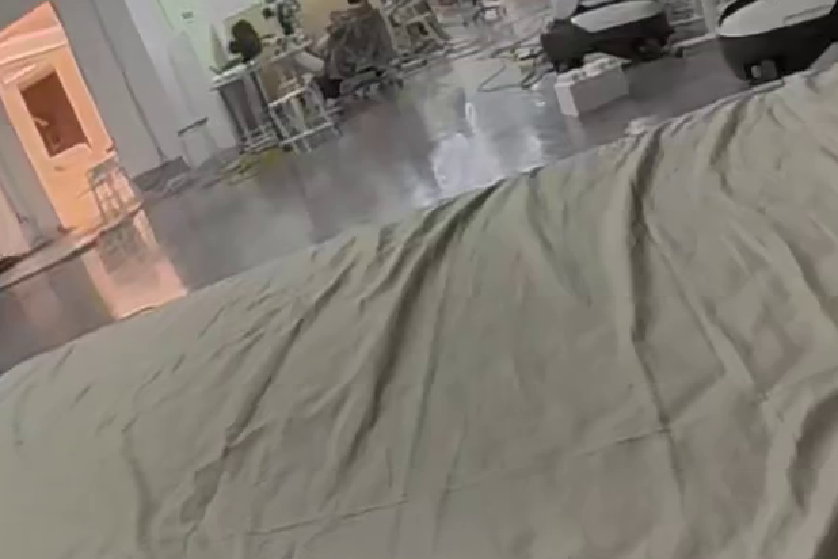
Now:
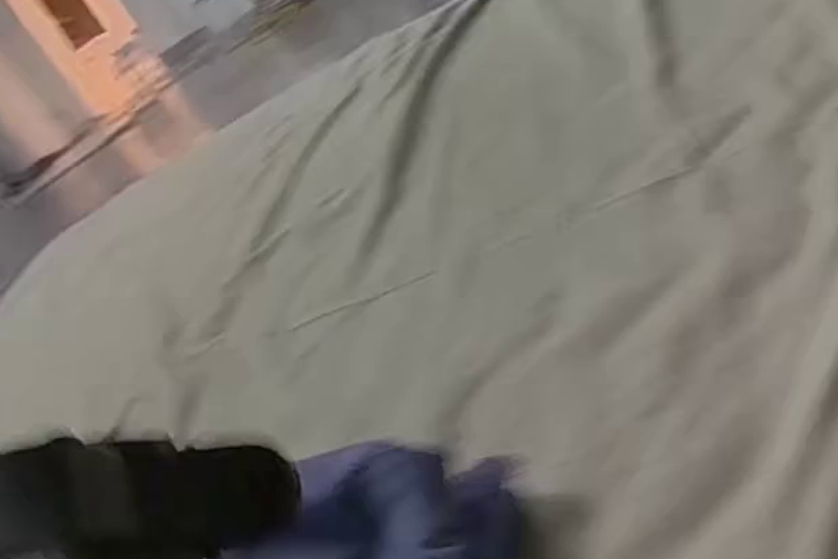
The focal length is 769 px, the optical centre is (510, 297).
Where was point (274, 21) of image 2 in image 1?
[251, 163]
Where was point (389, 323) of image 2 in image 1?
[370, 540]
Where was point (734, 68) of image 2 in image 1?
[704, 328]
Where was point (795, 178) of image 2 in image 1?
[751, 451]
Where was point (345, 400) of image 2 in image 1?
out of view
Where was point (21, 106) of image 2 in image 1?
out of view
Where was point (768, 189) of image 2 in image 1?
[726, 459]
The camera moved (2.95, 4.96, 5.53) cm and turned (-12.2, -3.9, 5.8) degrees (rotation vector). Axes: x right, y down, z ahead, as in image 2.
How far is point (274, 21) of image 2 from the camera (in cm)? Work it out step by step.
Same point in image 1: (251, 163)
Lens distortion: too large to triangulate
Estimated depth ≈ 601.9 cm
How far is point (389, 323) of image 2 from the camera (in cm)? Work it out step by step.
Same point in image 1: (370, 540)
Lens distortion: too large to triangulate
Estimated depth ≈ 51.5 cm
